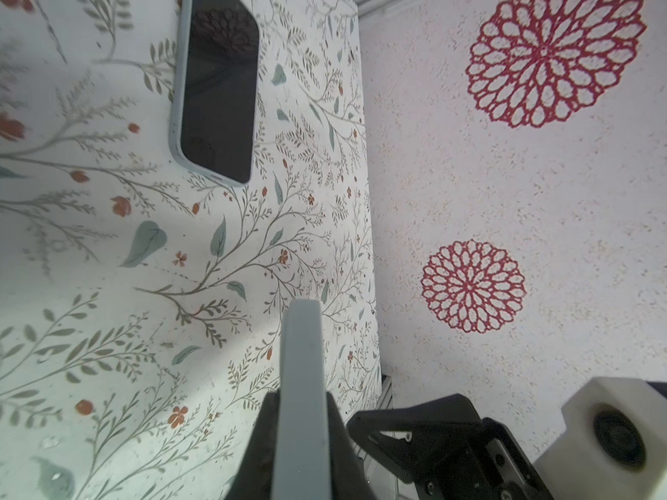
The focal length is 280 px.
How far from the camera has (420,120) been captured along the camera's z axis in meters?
0.576

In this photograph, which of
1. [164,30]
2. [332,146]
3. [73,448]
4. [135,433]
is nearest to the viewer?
[73,448]

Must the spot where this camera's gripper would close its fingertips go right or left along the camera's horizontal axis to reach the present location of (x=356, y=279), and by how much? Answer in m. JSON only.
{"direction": "right", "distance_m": 0.048}

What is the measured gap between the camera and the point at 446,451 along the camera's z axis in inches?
7.60

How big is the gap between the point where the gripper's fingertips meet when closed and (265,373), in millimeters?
197

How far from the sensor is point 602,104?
47.2cm

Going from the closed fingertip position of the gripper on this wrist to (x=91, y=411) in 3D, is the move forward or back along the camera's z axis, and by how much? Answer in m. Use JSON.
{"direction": "forward", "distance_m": 0.045}

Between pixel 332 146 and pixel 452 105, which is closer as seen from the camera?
pixel 332 146

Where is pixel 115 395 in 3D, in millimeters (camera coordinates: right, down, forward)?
(-128, 80, 149)

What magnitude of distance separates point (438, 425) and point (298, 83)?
345mm

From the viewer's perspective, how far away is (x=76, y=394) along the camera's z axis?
5.20 inches

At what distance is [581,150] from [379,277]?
0.384m

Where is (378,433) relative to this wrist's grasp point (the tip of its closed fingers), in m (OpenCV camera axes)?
(0.040, 0.057, 0.087)

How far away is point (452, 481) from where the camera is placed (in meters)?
0.193

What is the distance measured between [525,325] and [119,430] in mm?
615

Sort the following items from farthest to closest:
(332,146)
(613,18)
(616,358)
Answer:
(616,358)
(613,18)
(332,146)

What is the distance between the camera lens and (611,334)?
0.506 meters

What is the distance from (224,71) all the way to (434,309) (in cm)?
55.6

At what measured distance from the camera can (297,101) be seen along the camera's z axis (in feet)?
1.087

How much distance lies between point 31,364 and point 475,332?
63.7cm

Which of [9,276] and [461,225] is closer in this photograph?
[9,276]

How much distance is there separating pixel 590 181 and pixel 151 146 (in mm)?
606

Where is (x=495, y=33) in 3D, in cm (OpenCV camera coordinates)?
(26.8, -34.2, 51.0)

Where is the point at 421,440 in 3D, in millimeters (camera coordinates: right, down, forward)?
(55, 115, 191)

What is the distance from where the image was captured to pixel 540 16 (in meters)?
0.485

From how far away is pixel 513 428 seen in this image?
1.922ft

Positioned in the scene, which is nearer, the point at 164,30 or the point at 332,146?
the point at 164,30
